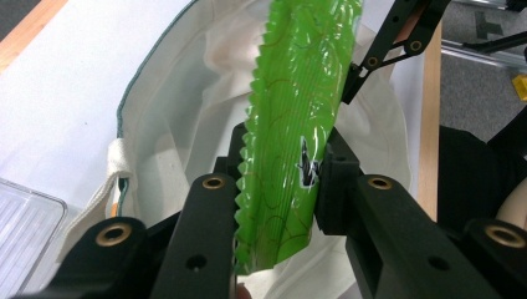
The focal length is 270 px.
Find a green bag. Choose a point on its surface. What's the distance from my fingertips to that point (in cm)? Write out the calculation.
Where the fingertips would meet: pixel (275, 137), depth: about 10.8 cm
Green bag: pixel (298, 94), depth: about 8.3 cm
Ahead = object depth - fingertip depth = 8.3 - 10.8 = -2.5 cm
Right of the fingertips: about 0.6 cm
Down from the fingertips: about -1.2 cm
Distance = sqrt(ahead^2 + right^2 + down^2) = sqrt((-2.5)^2 + 0.6^2 + (-1.2)^2) = 2.8 cm
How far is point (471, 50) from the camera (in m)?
1.14
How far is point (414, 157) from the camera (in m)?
0.31
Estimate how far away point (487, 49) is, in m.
1.12
